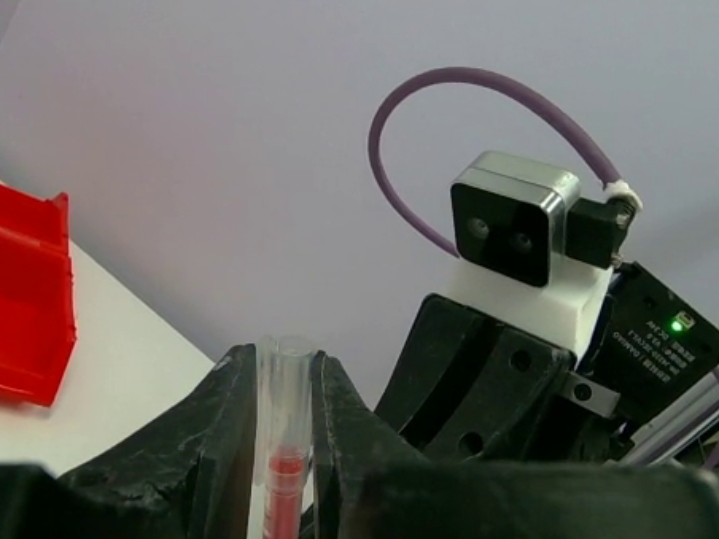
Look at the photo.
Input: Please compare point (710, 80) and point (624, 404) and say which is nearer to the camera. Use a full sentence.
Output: From the camera's viewpoint, the closer of point (710, 80) and point (624, 404) is point (624, 404).
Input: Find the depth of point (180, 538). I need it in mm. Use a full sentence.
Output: From the look of it, point (180, 538) is 58 mm from the camera.
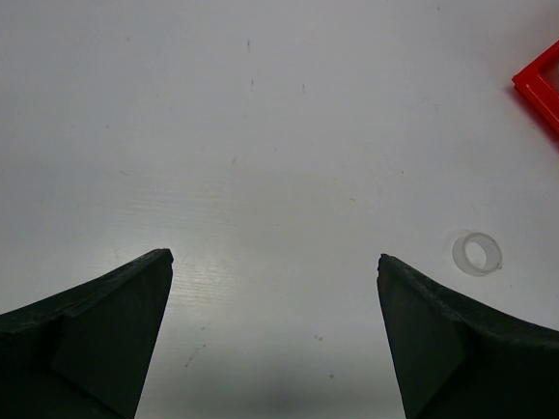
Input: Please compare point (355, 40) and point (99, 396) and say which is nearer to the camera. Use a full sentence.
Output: From the camera's viewpoint, the closer of point (355, 40) and point (99, 396) is point (99, 396).
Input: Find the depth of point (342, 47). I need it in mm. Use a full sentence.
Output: From the look of it, point (342, 47) is 501 mm from the camera.
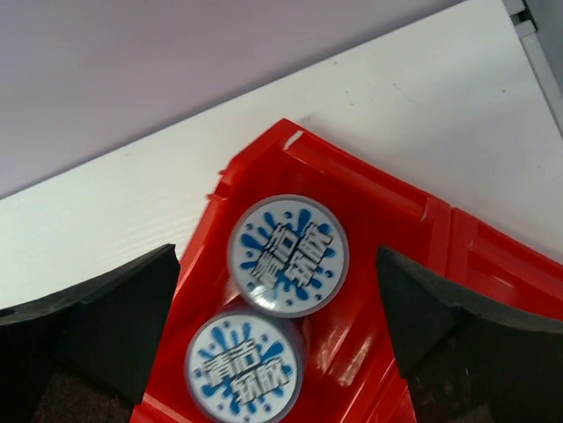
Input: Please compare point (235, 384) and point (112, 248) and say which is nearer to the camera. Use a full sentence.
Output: From the camera's viewpoint, the closer of point (235, 384) and point (112, 248) is point (235, 384).
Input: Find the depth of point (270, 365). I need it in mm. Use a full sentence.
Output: From the look of it, point (270, 365) is 178 mm from the camera.
